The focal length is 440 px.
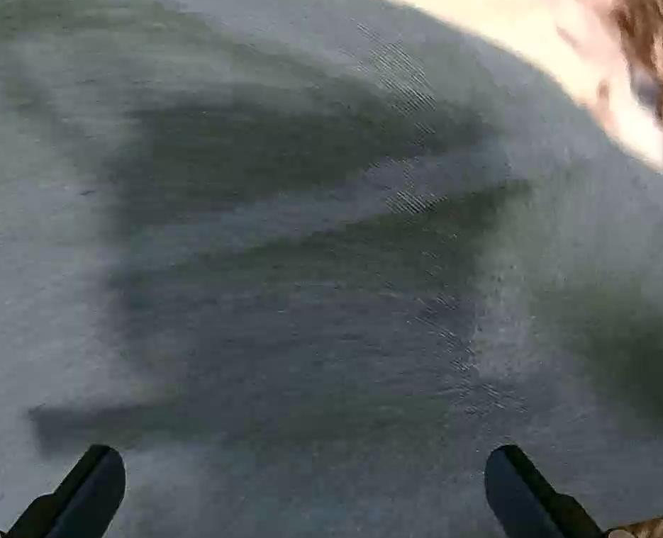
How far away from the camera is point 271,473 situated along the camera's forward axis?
0.137 m

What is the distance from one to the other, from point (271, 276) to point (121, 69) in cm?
8.3

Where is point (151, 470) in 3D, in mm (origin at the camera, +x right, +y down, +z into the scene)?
(-59, 66, 124)

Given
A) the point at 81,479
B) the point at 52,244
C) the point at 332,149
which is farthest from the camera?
the point at 332,149

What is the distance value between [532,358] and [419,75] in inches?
4.84

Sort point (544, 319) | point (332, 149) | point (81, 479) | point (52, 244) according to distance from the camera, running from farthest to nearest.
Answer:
point (544, 319) → point (332, 149) → point (52, 244) → point (81, 479)

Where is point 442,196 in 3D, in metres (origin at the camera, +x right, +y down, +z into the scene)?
(0.041, -0.027, 0.156)

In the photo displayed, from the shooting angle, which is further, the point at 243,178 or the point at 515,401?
the point at 515,401

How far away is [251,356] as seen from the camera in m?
0.135

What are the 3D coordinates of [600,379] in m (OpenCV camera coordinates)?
(0.132, 0.049, 0.178)

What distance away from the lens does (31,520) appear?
0.059m

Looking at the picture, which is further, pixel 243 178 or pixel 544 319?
pixel 544 319

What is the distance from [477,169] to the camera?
16.1cm

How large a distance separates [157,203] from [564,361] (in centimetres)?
17.9

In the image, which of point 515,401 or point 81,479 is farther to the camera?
point 515,401

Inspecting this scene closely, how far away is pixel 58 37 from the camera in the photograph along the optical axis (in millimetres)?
107

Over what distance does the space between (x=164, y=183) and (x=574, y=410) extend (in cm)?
19.8

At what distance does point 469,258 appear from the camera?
0.525 feet

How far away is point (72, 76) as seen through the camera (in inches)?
4.34

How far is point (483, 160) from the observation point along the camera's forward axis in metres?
0.161

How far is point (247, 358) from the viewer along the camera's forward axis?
0.442 ft

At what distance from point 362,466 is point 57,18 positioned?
0.193 m

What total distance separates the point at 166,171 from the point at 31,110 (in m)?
0.052
